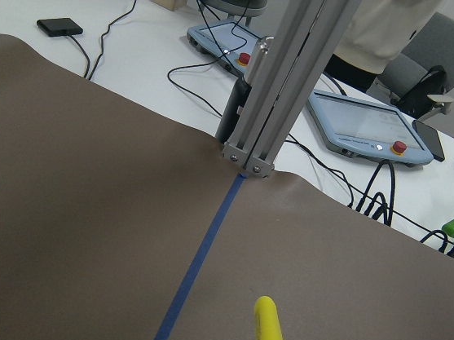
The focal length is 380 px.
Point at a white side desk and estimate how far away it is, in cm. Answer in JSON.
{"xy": [125, 50], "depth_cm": 81.4}
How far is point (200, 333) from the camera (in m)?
0.327
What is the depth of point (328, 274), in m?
0.429
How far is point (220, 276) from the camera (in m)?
0.374
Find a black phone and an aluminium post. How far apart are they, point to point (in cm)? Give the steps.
Black phone: at (429, 139), depth: about 103.8 cm
Aluminium post: at (273, 82), depth: about 42.1 cm
Difference across the image: about 46.9 cm
Depth difference = 103.8 - 42.1 = 61.7 cm
Total distance = sqrt(difference across the image^2 + depth difference^2) = sqrt(46.9^2 + 61.7^2) = 77.5 cm
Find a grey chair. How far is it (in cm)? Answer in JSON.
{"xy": [444, 58], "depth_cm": 193.0}
